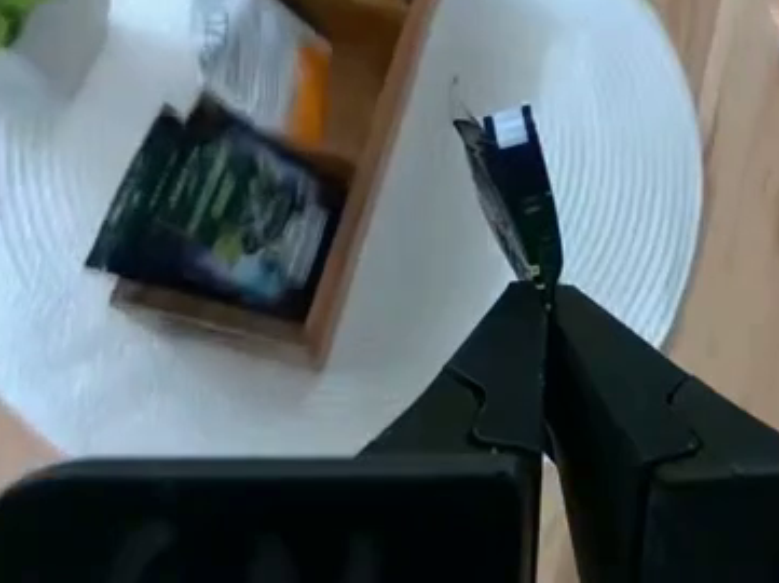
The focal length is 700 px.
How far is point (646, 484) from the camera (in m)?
0.060
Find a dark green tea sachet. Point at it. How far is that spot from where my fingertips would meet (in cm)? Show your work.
Where the fingertips would meet: at (557, 323), depth: about 11.0 cm
Dark green tea sachet: at (216, 234), depth: about 26.2 cm
Forward = object depth - fingertip depth = 26.2 - 11.0 = 15.2 cm
Right of the fingertips: about -11.4 cm
Down from the fingertips: about -0.7 cm
Total distance = sqrt(forward^2 + right^2 + down^2) = sqrt(15.2^2 + (-11.4)^2 + (-0.7)^2) = 19.0 cm
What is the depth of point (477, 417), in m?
0.065
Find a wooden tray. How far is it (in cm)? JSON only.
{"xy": [374, 31], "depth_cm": 33.4}
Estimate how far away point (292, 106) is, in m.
0.313
